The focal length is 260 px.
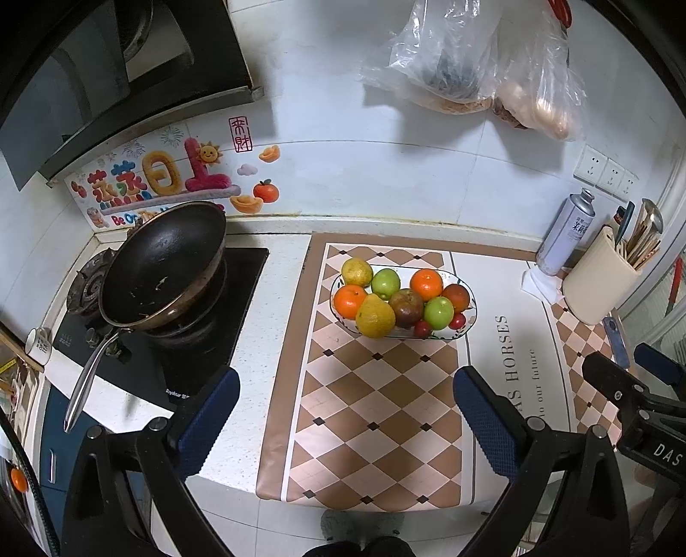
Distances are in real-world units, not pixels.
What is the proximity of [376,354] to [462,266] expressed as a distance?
290mm

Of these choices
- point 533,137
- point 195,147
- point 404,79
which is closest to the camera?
point 404,79

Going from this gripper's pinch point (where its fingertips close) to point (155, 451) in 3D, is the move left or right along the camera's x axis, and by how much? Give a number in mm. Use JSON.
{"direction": "left", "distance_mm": 56}

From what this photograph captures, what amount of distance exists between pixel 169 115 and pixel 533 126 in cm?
60.3

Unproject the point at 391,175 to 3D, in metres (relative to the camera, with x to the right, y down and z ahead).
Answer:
(0.095, -0.233, 0.492)

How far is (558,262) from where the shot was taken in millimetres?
490

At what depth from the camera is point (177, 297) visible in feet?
1.062

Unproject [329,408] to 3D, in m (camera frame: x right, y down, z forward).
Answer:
(-0.023, 0.184, 0.380)

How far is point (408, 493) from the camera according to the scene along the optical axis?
0.951 feet

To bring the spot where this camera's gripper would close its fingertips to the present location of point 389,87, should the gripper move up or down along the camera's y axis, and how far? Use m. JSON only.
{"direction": "up", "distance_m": 0.353}

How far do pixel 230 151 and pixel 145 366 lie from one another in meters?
0.480

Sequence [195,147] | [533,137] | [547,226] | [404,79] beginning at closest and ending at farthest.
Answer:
[404,79] → [533,137] → [195,147] → [547,226]

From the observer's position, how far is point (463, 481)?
29.1cm

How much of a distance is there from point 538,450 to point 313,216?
603 mm

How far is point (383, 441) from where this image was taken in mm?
345

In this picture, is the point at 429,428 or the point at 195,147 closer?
the point at 429,428

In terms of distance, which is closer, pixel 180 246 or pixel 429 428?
pixel 429 428

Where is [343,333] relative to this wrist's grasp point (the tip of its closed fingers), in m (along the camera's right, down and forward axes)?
(-0.001, 0.042, 0.328)

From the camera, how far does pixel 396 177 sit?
0.494 meters

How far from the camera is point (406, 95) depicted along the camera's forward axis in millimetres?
324

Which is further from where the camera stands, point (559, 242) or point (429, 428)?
point (559, 242)

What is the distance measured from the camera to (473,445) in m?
0.325

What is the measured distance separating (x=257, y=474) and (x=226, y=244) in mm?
525

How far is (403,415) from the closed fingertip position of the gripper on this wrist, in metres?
0.300

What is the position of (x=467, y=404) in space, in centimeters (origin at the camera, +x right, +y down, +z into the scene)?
(5.0, 4.7, 9.2)

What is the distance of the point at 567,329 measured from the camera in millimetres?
433

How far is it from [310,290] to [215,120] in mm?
408
